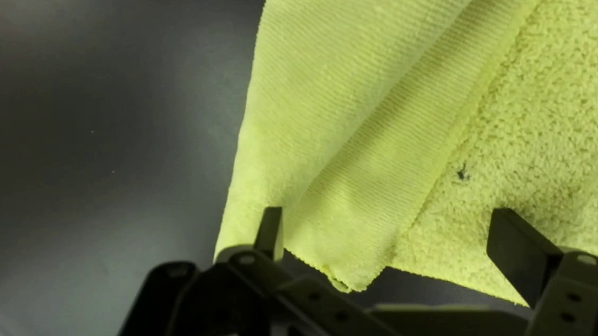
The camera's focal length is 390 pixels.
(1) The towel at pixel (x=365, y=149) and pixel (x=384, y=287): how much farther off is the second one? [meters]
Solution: 0.035 metres
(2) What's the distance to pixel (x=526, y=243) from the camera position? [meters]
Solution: 0.129 metres
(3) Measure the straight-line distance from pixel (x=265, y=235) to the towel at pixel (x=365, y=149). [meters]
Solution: 0.055 metres
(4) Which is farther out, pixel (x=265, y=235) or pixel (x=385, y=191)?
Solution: pixel (x=385, y=191)
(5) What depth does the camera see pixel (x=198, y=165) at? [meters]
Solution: 0.220 metres
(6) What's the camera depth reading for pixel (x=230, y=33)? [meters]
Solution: 0.179 metres
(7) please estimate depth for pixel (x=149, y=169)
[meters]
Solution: 0.239 metres
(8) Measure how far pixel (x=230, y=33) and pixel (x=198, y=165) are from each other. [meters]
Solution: 0.077 metres
